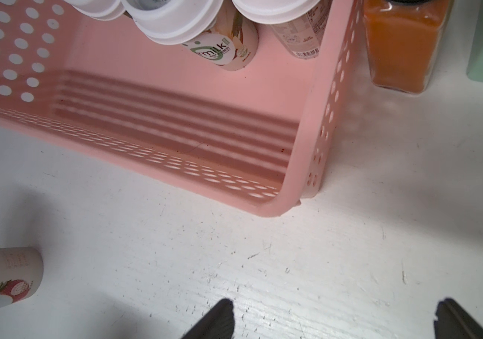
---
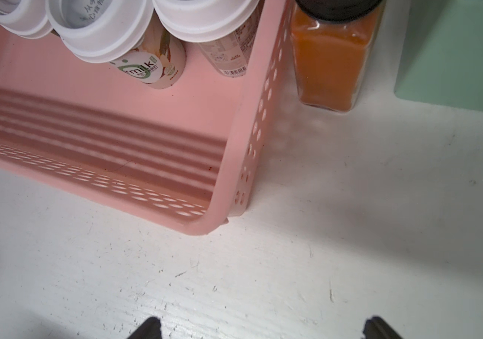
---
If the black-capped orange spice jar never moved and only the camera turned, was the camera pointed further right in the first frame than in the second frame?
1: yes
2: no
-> 2
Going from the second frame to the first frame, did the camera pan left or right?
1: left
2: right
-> 1
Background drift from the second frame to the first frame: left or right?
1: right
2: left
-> 1
